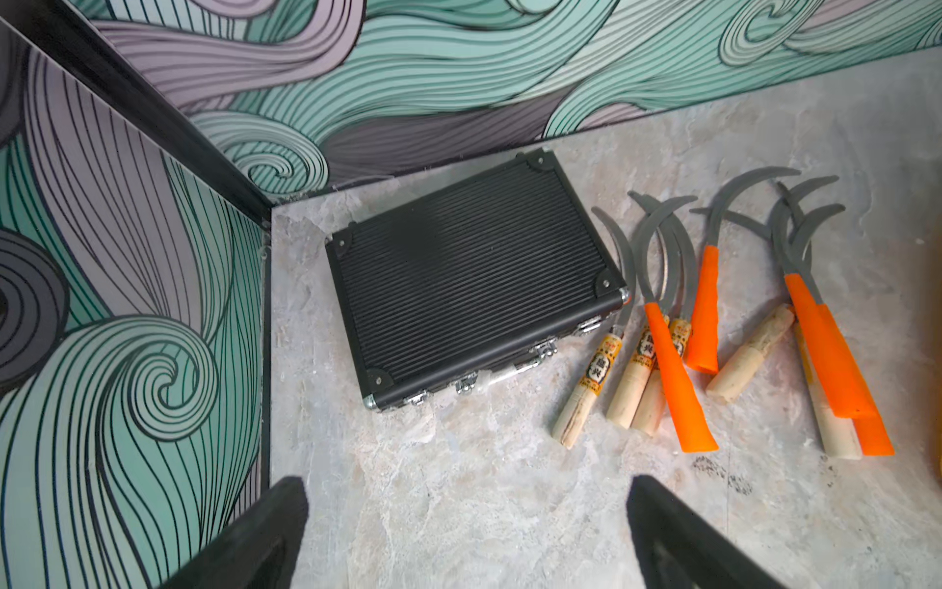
> Is the black ribbed latched case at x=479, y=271 positioned less than 0.65 meters from the arm's fingertips? Return JSON.
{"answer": true}
